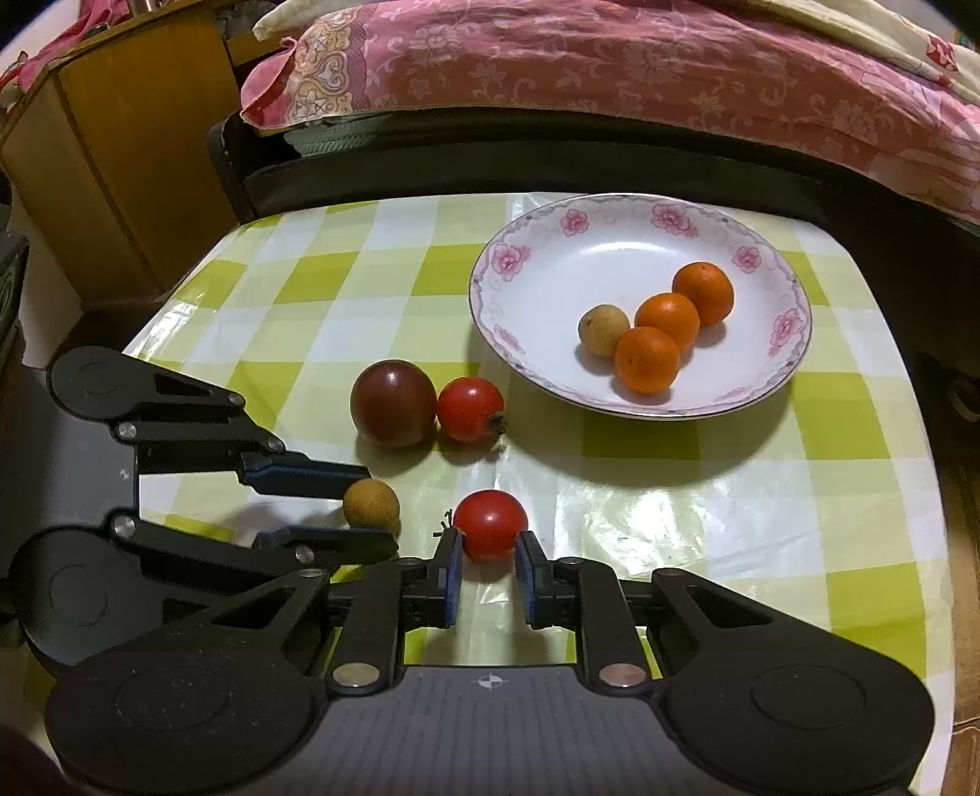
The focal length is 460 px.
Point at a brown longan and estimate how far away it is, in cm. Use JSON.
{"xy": [604, 322], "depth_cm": 20.4}
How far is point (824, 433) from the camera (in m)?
0.182
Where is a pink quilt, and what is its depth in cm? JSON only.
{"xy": [612, 73], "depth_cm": 23.8}
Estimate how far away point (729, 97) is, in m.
0.225
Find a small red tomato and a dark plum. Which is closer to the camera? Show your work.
Small red tomato: at (490, 525), depth ≈ 15.3 cm
Dark plum: at (392, 403), depth ≈ 19.5 cm
Comparison: 15.3 < 19.5
Closer to the camera: small red tomato
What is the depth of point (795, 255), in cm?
25.0
